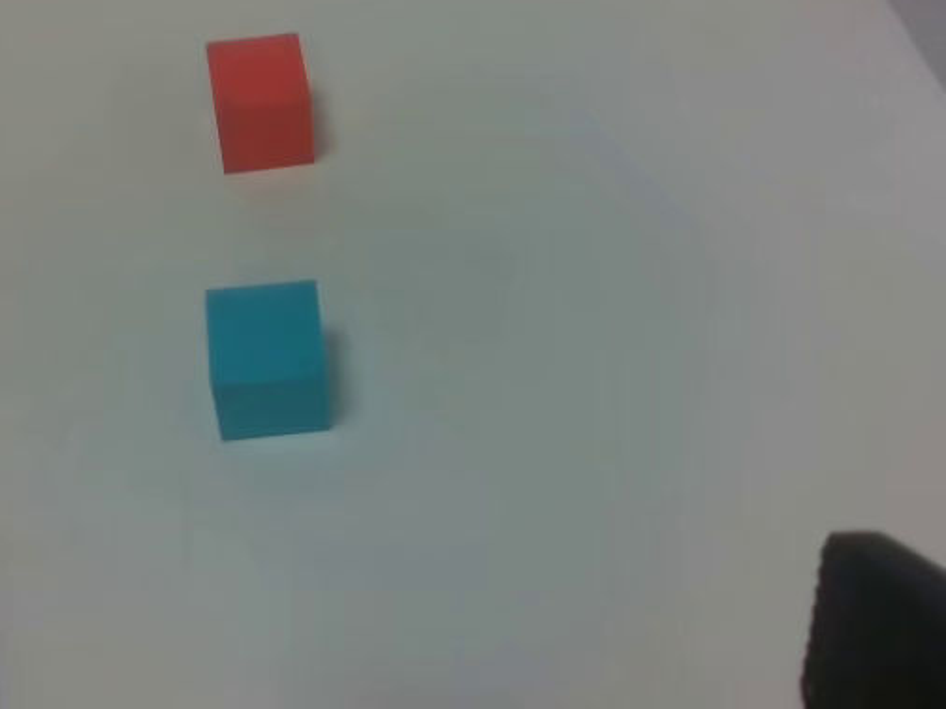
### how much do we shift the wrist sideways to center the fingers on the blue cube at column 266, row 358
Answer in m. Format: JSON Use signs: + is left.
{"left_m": 0.023}

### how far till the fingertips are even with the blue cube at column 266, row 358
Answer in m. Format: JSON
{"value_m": 0.263}

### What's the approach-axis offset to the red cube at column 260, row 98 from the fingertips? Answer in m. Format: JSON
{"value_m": 0.383}

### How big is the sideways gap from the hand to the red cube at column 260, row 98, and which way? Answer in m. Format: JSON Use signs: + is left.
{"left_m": 0.028}

